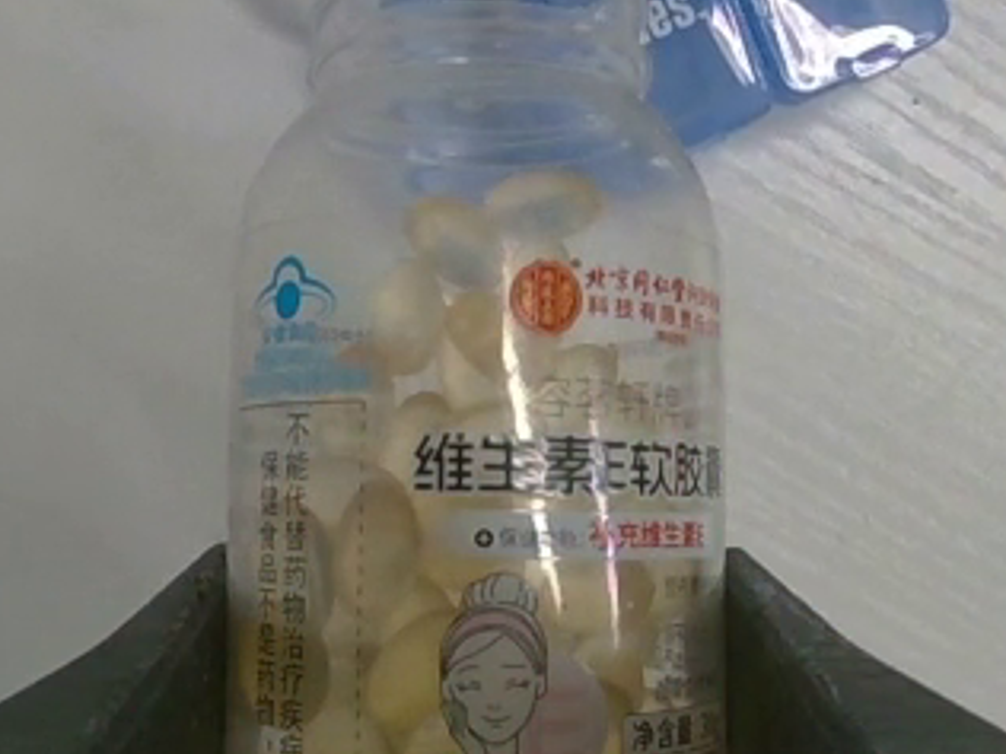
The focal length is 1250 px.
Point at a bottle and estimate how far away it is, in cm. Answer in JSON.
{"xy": [475, 723], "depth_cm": 10.4}
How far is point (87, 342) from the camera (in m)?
0.21
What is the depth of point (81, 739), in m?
0.09
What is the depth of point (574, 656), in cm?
10.6
